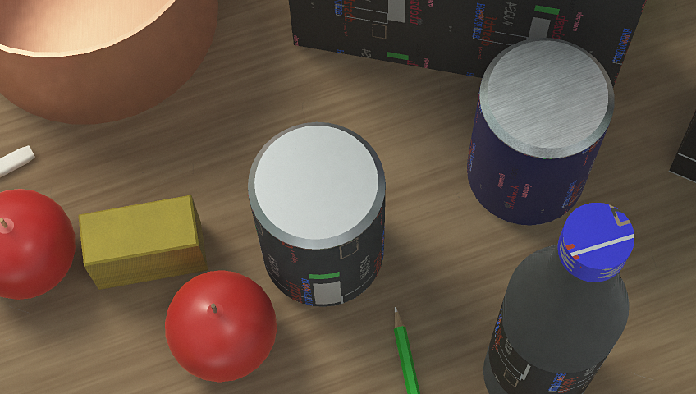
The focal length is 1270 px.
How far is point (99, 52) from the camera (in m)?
0.733
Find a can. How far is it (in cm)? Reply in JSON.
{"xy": [319, 213], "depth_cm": 67.3}
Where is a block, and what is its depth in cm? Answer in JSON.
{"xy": [143, 242], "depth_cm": 73.6}
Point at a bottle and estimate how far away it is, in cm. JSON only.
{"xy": [563, 308], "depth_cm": 58.3}
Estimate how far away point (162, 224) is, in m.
0.740
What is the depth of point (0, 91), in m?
0.821
